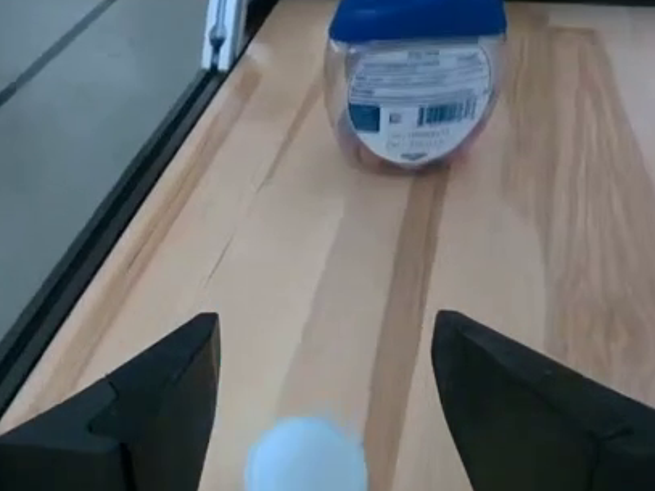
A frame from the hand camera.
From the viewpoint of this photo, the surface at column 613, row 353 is 194 mm away.
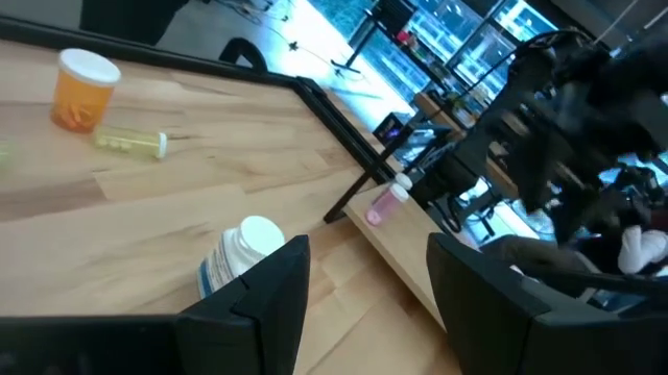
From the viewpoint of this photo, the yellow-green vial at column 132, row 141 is 340 mm away.
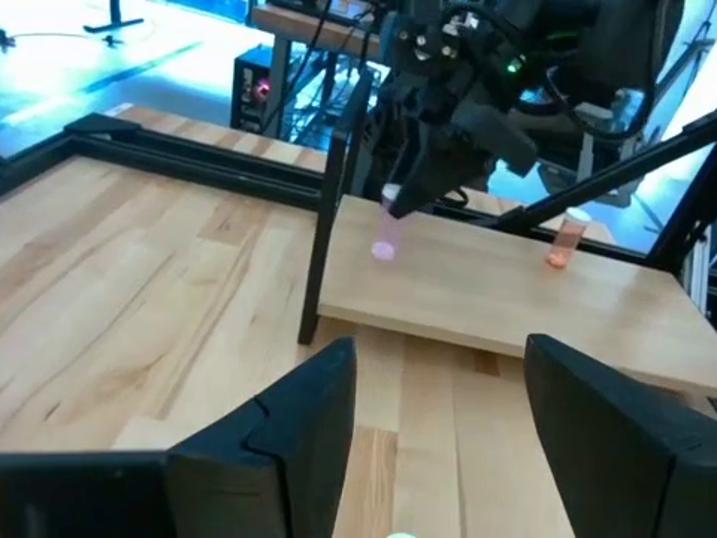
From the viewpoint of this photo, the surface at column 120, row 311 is 394 mm away.
